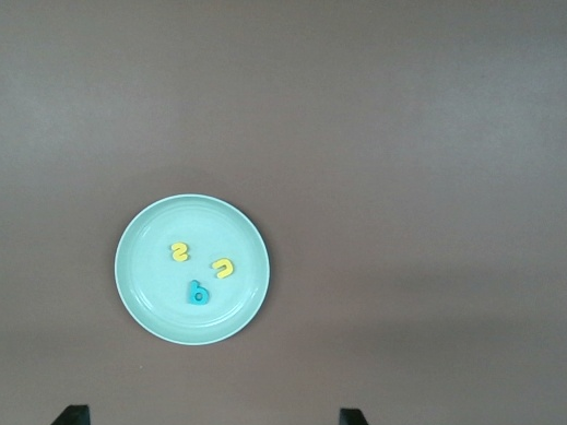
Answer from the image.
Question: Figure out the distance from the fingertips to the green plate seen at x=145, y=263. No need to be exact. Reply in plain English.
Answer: I estimate 415 mm.

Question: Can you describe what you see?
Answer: I see a round, pale turquoise plate on a plain greyish-brown surface, with two yellow pieces and one blue piece shaped like letters or numbers on it, and the dark tips of my gripper at the bottom edge.

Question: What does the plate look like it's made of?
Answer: It looks like it's made of plastic.

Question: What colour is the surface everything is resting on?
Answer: It is greyish-brown.

